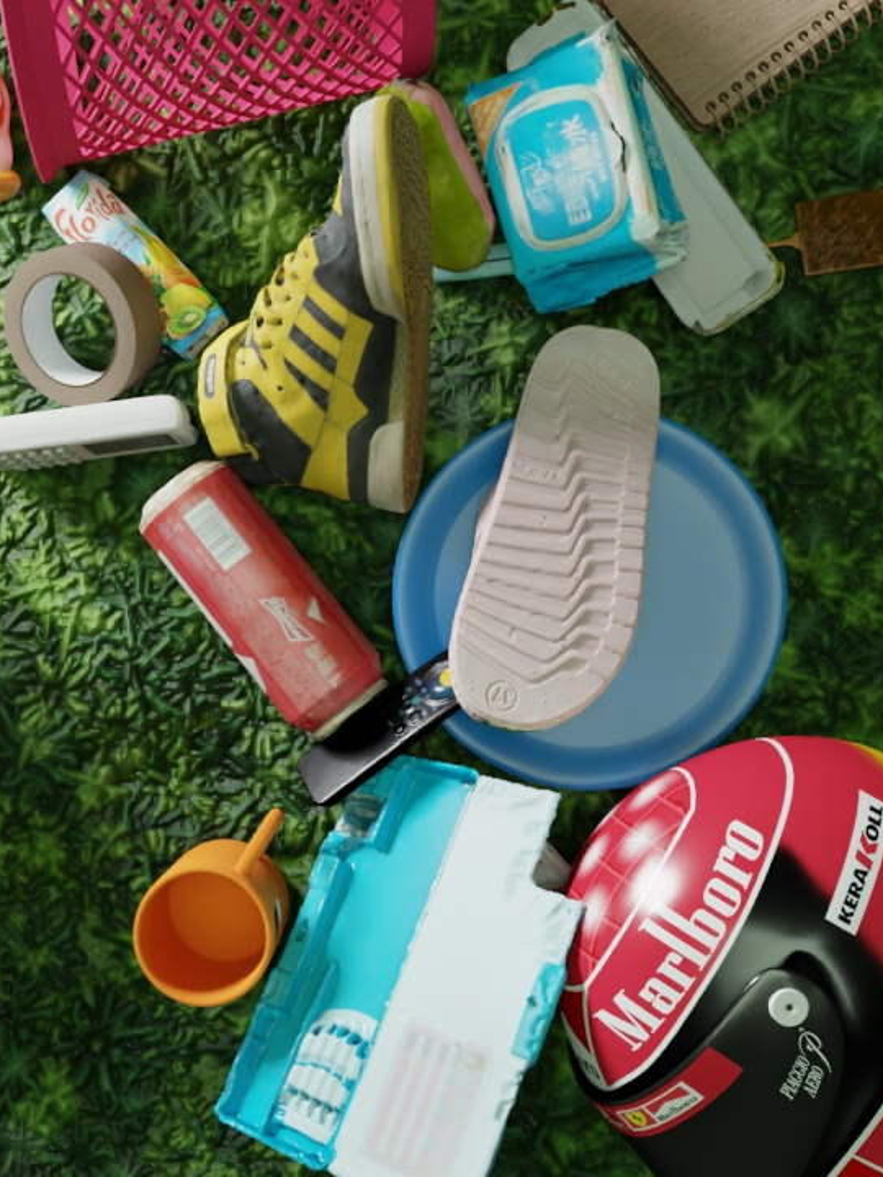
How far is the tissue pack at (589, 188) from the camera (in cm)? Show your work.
Endpoints: (552, 46), (623, 288)
True size ~ 14.0 cm
Size in pixels = sqrt((623 - 552)**2 + (288 - 46)**2) = 252 px
Focal length ~ 1500 px
Depth = focal length * true size / size in pixels = 1500 * 14.0 / 252 = 83.3 cm
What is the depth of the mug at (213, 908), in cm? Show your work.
Endpoints: (279, 809), (169, 998)
True size ~ 12.7 cm
Size in pixels = sqrt((279 - 169)**2 + (998 - 809)**2) = 219 px
Depth = focal length * true size / size in pixels = 1500 * 12.7 / 219 = 87.0 cm
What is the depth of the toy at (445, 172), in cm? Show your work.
Endpoints: (413, 79), (472, 269)
True size ~ 11.3 cm
Size in pixels = sqrt((472 - 413)**2 + (269 - 79)**2) = 199 px
Depth = focal length * true size / size in pixels = 1500 * 11.3 / 199 = 85.2 cm
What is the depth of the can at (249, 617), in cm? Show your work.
Endpoints: (170, 480), (353, 713)
True size ~ 17.4 cm
Size in pixels = sqrt((353 - 170)**2 + (713 - 480)**2) = 296 px
Depth = focal length * true size / size in pixels = 1500 * 17.4 / 296 = 88.2 cm
